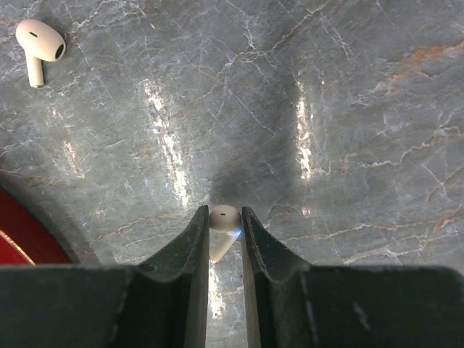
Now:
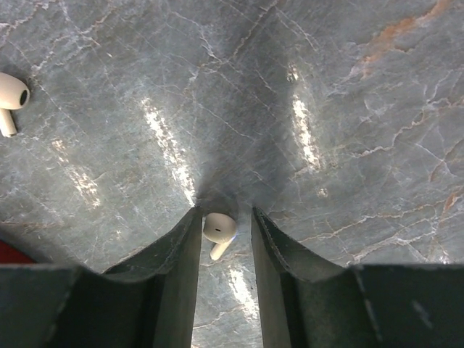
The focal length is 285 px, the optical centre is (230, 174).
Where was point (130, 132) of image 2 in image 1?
[156, 104]
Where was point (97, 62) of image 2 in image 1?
[139, 31]
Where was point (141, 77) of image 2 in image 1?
[179, 53]
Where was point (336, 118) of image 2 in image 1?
[354, 127]
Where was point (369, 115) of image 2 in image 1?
[385, 130]
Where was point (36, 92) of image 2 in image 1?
[72, 48]
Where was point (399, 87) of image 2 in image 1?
[417, 108]
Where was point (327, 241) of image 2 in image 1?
[322, 242]
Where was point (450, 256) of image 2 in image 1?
hidden
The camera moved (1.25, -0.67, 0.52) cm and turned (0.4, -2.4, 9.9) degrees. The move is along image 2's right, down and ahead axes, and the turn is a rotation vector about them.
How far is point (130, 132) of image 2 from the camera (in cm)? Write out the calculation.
Match in image 1: (156, 104)
Lens distortion: small
Corrected for the turn = (156, 104) rotated by (-0.4, 2.4, -9.9) degrees = (158, 119)
Shift in x = 158 - 130 = 28 px
Pixels from centre = 158 - 230 = -72 px
Depth = (focal length * move right - pixels from centre * move ahead) / shift = (285 * 1.25 - (-72) * 0.52) / 28 = (356.25 - (-37.44)) / 28 = 393.69 / 28 = 14.1 cm
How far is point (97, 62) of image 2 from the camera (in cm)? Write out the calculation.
Match in image 1: (139, 31)
Lens distortion: small
Corrected for the turn = (139, 31) rotated by (-0.4, 2.4, -9.9) degrees = (130, 52)
Shift in x = 130 - 97 = 33 px
Pixels from centre = 130 - 230 = -100 px
Depth = (focal length * move right - pixels from centre * move ahead) / shift = (285 * 1.25 - (-100) * 0.52) / 33 = (356.25 - (-52)) / 33 = 408.25 / 33 = 12.4 cm
